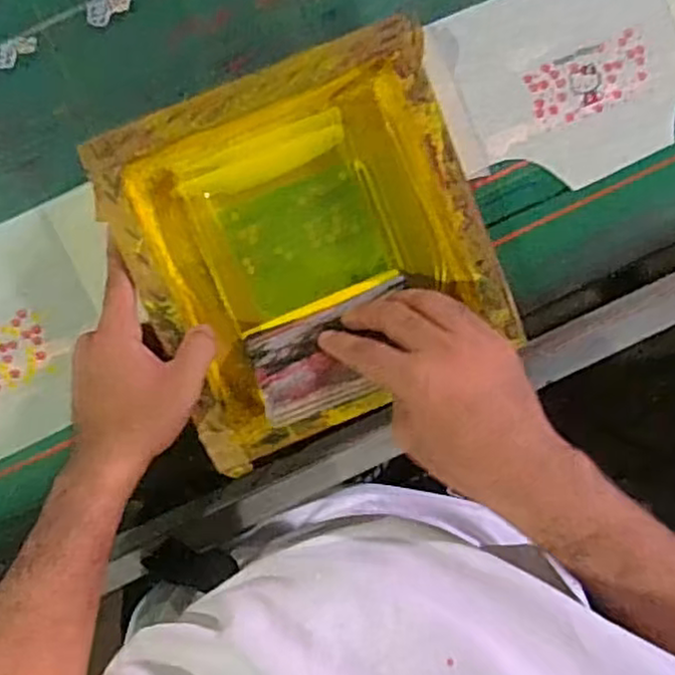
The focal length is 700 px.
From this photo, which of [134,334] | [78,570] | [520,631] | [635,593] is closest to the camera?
[520,631]

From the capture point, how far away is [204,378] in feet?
1.544

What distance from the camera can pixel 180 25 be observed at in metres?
0.511

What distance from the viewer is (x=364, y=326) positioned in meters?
0.446

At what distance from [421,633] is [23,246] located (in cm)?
38.9

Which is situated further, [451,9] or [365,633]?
[451,9]

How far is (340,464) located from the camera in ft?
1.856

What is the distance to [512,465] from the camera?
1.272 feet

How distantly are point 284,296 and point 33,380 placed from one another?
7.76 inches

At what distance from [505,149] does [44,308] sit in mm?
368

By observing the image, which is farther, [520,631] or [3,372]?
[3,372]

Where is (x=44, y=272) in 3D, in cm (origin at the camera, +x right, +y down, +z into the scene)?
(-21.7, -4.8, 51.6)

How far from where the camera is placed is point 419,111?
482 millimetres

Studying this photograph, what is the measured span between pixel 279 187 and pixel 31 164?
18.2 centimetres

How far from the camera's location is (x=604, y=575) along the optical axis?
0.370 metres

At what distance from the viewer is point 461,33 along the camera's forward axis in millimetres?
520

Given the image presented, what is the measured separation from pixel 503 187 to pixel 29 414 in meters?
0.398

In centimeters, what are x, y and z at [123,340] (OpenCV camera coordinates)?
(-14.1, 0.2, 45.7)

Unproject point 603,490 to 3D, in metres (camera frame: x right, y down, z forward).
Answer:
(0.150, 0.086, 0.393)

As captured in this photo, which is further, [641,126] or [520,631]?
[641,126]

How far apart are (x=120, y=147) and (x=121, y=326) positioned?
12.0cm

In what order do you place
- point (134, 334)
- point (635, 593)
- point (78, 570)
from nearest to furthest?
point (635, 593)
point (78, 570)
point (134, 334)

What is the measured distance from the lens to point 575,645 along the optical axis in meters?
0.322
